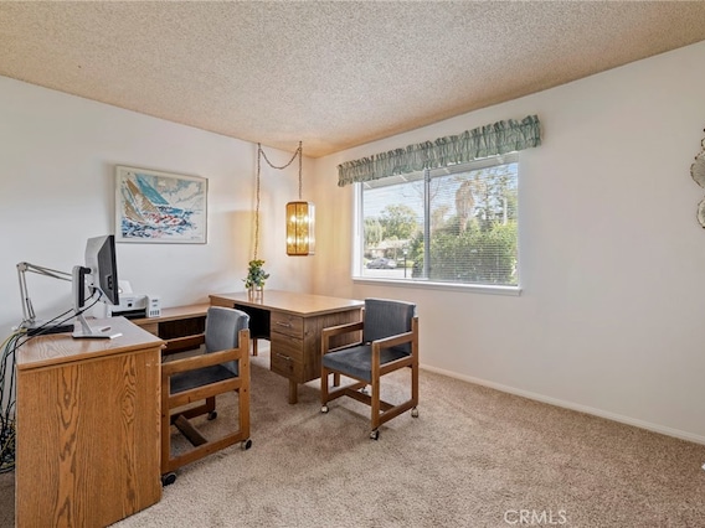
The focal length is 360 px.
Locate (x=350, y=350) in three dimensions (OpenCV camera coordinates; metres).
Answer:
(-0.02, 0.62, 2.61)

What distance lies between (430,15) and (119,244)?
117 inches

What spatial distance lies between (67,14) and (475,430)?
134 inches

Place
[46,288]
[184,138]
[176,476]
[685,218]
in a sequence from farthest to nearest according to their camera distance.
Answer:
1. [184,138]
2. [46,288]
3. [685,218]
4. [176,476]

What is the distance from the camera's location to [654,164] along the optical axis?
2.38 m

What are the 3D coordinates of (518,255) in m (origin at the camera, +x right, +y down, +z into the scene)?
(1.37, -0.07, 3.03)

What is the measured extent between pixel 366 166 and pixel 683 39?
257cm

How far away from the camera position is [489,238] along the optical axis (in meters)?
3.21

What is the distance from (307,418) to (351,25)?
2.48 m

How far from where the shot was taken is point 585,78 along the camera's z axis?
2650mm

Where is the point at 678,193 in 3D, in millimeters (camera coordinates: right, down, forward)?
(2030, -438, 2299)

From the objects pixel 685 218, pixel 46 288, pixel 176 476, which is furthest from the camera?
pixel 46 288

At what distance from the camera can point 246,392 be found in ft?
6.99

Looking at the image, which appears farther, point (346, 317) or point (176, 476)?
point (346, 317)

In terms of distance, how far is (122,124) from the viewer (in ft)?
10.1

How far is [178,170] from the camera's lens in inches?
136

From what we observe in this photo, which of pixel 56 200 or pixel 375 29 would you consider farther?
pixel 56 200

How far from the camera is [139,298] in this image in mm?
2842

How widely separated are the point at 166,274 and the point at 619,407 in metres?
3.83

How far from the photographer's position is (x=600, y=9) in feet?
6.31

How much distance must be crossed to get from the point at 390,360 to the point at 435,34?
2038 mm

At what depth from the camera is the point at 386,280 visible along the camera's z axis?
3.91 metres

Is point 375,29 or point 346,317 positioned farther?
point 346,317
